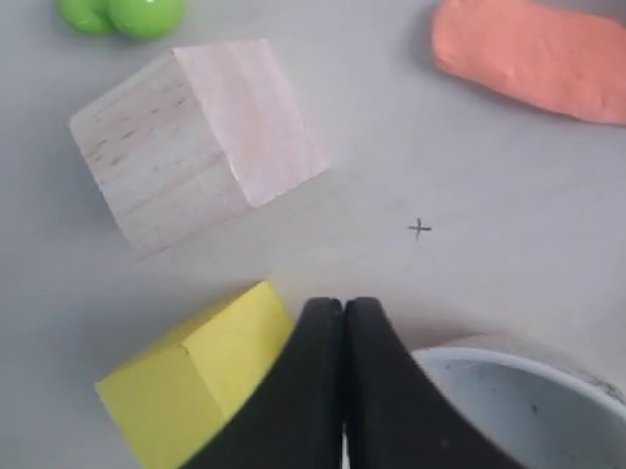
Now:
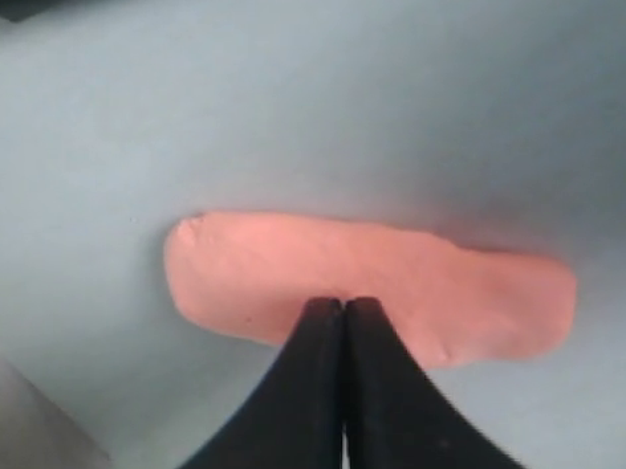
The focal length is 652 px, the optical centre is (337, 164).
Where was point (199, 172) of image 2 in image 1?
out of view
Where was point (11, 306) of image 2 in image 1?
[312, 44]
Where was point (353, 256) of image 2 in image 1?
[563, 28]
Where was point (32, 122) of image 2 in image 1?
out of view
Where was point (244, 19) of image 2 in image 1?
out of view
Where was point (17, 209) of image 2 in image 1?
out of view
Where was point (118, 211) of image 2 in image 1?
out of view
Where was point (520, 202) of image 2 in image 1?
out of view
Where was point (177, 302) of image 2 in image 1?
[437, 42]
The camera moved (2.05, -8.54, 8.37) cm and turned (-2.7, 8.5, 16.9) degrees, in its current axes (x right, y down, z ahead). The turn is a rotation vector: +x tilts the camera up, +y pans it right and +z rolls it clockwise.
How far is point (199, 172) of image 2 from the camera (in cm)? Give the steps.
In image 1: out of view, so can't triangulate
Estimated depth ≈ 14.0 cm
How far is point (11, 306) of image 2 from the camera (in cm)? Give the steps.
In image 1: (312, 44)
Lens distortion: small
Without the rotation = (312, 44) rotated by (2.7, -8.5, -16.9) degrees = (175, 37)
Parallax in y = 37 − 306 = -269 px
Pixels from centre = 37 − 164 = -127 px
Depth = (focal length × move down − pixels from centre × move ahead) / parallax = (652 × (-8.54) − (-127) × 8.37) / (-269) = (-5568.08 − (-1062.99)) / (-269) = -4505.09 / (-269) = 16.7 cm
